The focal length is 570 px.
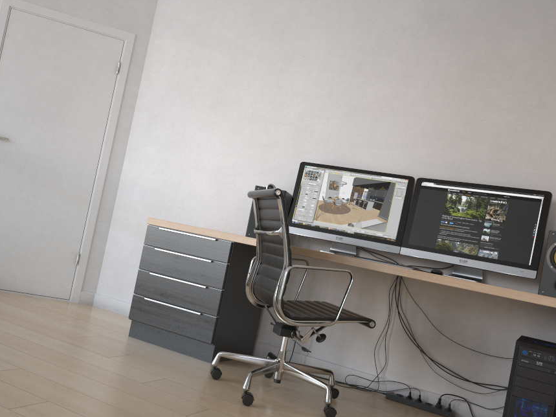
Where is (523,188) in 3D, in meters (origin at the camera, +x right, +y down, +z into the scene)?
(1.29, -0.10, 3.06)

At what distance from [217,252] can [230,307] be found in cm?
33

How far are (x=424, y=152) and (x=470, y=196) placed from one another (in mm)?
427

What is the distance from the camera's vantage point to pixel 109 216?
174 inches

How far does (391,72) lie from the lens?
11.9 ft

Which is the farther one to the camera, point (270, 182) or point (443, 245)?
point (270, 182)

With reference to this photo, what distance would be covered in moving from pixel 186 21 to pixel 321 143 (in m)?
1.54

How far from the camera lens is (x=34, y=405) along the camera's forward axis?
203 centimetres

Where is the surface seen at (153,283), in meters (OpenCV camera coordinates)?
(-0.75, 0.46, 3.45)

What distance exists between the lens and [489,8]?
3425 millimetres

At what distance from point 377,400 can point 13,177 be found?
9.86ft

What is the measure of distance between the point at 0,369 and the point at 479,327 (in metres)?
2.42

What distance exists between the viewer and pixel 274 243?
9.34 ft

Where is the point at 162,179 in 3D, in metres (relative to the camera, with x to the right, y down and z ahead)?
(-0.87, -0.22, 4.28)

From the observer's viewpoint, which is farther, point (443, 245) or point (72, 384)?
point (443, 245)

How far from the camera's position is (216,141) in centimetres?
412

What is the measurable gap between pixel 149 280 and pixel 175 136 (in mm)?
1270

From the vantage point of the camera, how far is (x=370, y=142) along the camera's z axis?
3.62 m

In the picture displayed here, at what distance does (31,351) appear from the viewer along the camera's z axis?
2.73 m

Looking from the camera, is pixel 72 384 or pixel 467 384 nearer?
pixel 72 384

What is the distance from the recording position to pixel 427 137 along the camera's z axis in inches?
137

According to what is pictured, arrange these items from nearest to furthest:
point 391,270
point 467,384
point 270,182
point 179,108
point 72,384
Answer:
point 72,384 < point 391,270 < point 467,384 < point 270,182 < point 179,108

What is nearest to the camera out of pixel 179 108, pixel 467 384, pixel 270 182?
pixel 467 384
